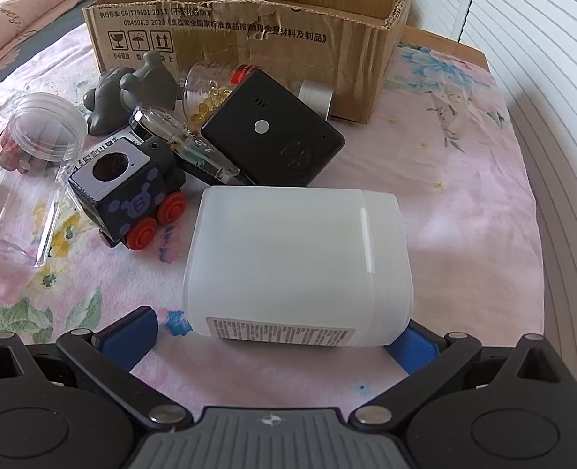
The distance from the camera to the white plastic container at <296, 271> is 12.4 centimeters.
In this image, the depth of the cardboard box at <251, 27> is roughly 19.9 centimeters.
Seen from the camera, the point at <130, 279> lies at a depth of 16.0 centimeters.
